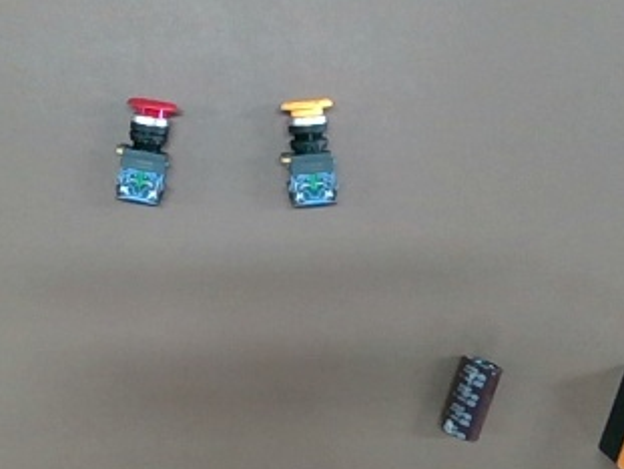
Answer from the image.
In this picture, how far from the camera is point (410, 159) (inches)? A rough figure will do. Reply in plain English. The camera is separated from point (410, 159) by 24 in.
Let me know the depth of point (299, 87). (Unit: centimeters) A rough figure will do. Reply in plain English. The estimated depth of point (299, 87) from the camera is 60 cm.
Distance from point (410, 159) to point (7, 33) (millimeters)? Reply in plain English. Measured in 3D, the distance from point (7, 33) to point (410, 159) is 329 mm.
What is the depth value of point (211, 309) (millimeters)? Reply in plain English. Along the camera's viewing axis, point (211, 309) is 620 mm out.
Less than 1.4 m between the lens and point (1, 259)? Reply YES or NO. YES
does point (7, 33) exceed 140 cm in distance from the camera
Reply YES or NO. NO
